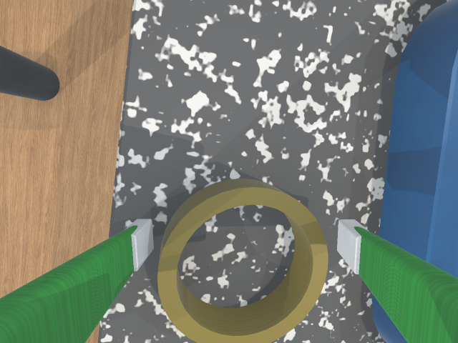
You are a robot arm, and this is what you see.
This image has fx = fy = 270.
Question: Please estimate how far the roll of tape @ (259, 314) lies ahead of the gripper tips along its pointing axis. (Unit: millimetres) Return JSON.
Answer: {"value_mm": 11}

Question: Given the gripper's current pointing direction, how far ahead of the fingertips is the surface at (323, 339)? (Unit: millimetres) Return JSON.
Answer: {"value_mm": 34}

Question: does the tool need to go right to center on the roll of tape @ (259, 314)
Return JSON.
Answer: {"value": true}

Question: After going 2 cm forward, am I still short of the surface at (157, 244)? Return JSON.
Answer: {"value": false}

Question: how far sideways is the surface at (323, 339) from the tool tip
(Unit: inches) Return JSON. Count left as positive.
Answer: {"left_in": -2.3}

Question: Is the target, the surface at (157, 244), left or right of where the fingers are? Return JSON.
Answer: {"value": "left"}

